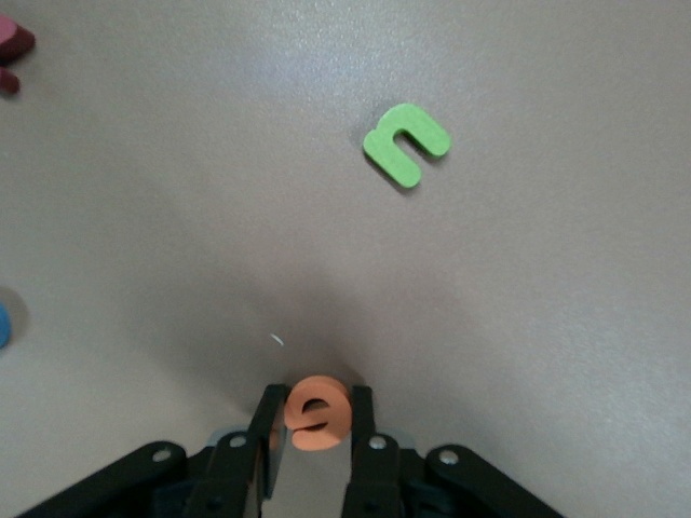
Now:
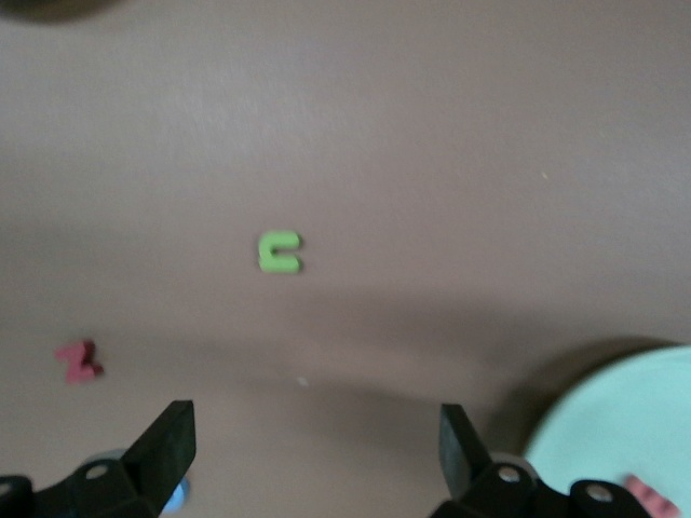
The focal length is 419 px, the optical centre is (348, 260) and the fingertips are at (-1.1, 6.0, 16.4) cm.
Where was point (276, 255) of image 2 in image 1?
[398, 144]
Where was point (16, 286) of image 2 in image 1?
out of view
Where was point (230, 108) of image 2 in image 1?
out of view
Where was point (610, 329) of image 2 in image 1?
out of view
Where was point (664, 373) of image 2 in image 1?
out of view
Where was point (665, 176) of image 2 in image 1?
out of view
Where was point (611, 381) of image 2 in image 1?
out of view
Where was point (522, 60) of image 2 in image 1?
out of view
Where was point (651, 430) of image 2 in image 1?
out of view
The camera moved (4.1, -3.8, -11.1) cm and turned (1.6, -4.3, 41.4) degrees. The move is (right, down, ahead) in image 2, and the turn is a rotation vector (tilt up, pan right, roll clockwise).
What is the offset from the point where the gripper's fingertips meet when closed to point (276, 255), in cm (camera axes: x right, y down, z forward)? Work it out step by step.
In image 1: (398, 144)
Lens distortion: small
With the camera's turn undone = (398, 144) rotated by (-1.6, 4.3, -41.4) degrees = (342, 140)
Parallax in y = 140 - 255 = -115 px
Pixels from centre = 140 - 260 = -120 px
Depth = (focal length · move down - pixels from centre · move ahead) / parallax = (419 · (-3.8) - (-120) · (-11.1)) / (-115) = (-1592.2 - 1332) / (-115) = -2924.2 / (-115) = 25.4 cm
Right of the camera = (x - centre x) · depth / focal length = (276 - 348) · 25.4 / 419 = -4.4 cm
Down from the camera = (y - centre y) · depth / focal length = (255 - 260) · 25.4 / 419 = -0.3 cm
Offset = (right, down, depth) - fingertips = (-4.4, -0.3, 25.4) - (-1.1, 6.0, 16.4) = (-3.3, -6.3, 9.0) cm
Between the fingers? no
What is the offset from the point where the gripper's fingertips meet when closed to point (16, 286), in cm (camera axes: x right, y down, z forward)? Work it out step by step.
In image 1: out of view, so can't triangulate
Estimated depth ≈ 26.7 cm
Right of the camera ≈ -21.4 cm
Down from the camera ≈ 1.7 cm
Offset = (right, down, depth) - fingertips = (-21.4, 1.7, 26.7) - (-1.1, 6.0, 16.4) = (-20.3, -4.3, 10.3) cm
Between the fingers? no
